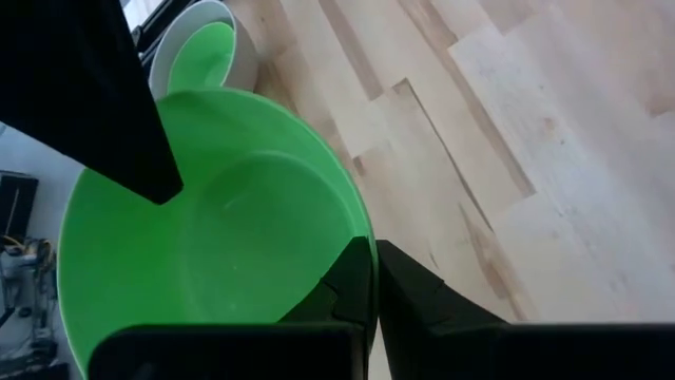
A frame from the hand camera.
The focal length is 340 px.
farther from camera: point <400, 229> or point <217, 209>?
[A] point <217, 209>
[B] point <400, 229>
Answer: [B]
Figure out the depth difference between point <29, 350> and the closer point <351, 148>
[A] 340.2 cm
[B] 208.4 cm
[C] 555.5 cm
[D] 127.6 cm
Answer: [B]
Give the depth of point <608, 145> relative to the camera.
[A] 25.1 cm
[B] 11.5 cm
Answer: [A]
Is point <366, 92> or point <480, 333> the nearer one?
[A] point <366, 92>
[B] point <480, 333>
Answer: [B]
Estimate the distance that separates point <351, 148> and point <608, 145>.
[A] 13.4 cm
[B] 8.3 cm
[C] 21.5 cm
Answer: [C]
